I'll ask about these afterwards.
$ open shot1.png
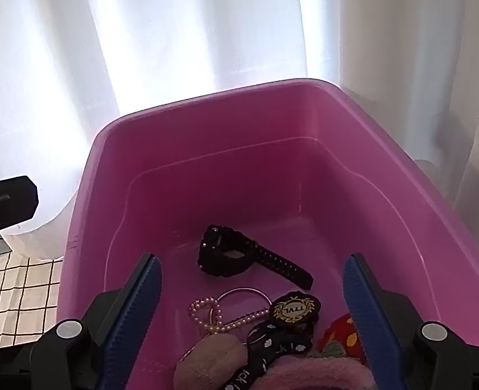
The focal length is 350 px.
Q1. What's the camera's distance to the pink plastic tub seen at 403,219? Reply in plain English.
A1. Estimated at 24.8 centimeters.

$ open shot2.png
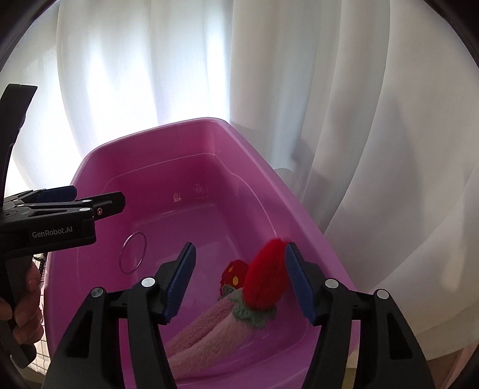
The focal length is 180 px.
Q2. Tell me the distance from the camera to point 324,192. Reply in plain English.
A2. Around 21.6 centimeters.

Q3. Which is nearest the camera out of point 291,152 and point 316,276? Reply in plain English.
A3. Point 316,276 is closer to the camera.

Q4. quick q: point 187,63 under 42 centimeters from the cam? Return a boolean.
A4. True

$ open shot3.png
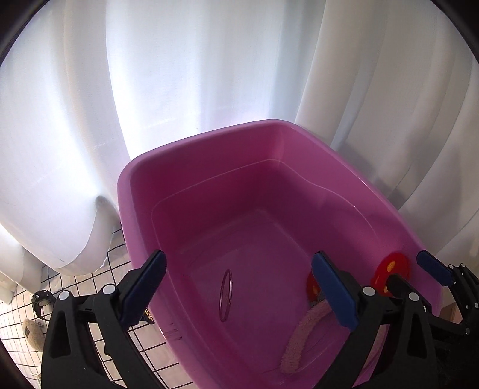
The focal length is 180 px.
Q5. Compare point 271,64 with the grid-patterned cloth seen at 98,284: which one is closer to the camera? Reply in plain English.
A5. Point 271,64 is closer to the camera.

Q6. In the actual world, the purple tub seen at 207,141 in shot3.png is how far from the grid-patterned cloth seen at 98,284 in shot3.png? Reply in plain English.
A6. roughly 30.9 centimeters

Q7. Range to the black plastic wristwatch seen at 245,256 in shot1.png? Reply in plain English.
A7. Depth: 40.1 centimeters.

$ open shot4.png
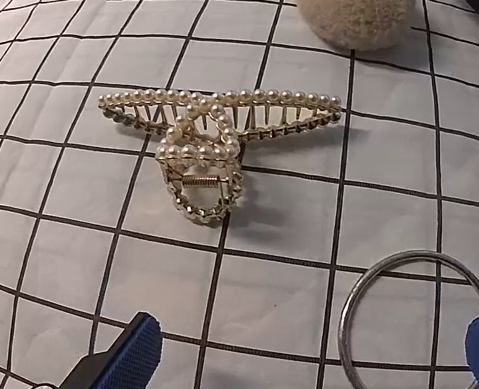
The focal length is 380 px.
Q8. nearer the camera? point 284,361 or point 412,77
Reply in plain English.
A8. Point 284,361 sits closer.

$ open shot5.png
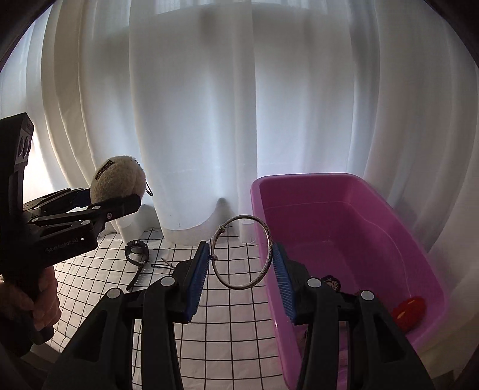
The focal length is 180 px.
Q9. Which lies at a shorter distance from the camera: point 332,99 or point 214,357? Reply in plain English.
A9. Point 214,357 is closer to the camera.

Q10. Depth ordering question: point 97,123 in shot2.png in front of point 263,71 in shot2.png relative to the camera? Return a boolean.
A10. False

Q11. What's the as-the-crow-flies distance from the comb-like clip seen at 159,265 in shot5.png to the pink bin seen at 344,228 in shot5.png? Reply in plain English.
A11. I get 45.8 centimeters.

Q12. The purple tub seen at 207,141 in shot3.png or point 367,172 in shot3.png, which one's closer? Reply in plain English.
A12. It's the purple tub seen at 207,141 in shot3.png.

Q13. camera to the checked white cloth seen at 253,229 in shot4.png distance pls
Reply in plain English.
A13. That's 16.0 centimeters.

